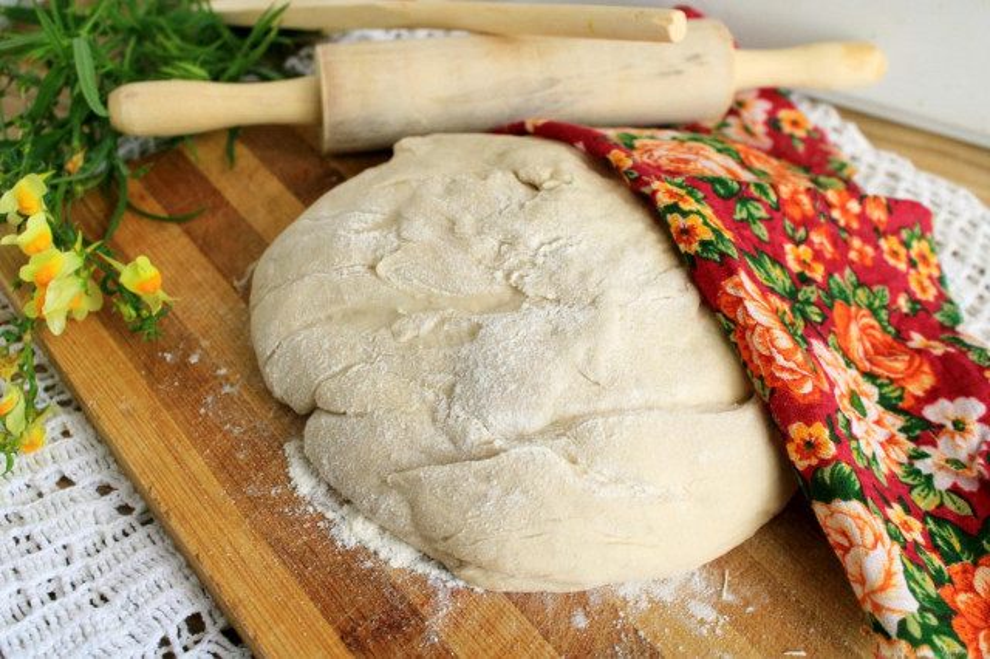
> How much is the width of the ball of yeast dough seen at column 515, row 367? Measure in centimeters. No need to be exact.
I'd say 23 centimeters.
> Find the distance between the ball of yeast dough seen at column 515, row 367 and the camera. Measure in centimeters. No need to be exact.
Around 55 centimeters.
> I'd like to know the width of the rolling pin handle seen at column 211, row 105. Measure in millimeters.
Somewhere near 24 millimeters.
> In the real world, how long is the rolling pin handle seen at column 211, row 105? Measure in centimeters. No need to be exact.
About 11 centimeters.
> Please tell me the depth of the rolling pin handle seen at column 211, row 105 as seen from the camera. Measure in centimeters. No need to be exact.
Maybe 67 centimeters.
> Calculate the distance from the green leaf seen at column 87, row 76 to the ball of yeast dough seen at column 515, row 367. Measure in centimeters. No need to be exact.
26 centimeters or so.
